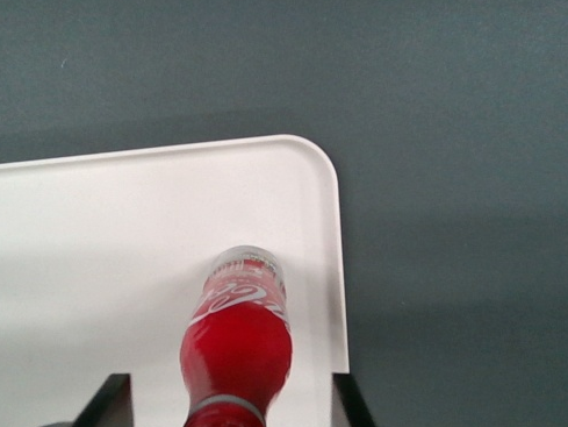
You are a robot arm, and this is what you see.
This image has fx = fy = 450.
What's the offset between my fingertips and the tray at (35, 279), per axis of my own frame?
Should be 0.140 m to the left, 0.005 m up and 0.151 m forward.
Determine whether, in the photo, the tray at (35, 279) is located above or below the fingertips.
In the photo, the tray at (35, 279) is above the fingertips.
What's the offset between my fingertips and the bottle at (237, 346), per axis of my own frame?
Should be 0.004 m to the right, 0.011 m up and 0.014 m forward.
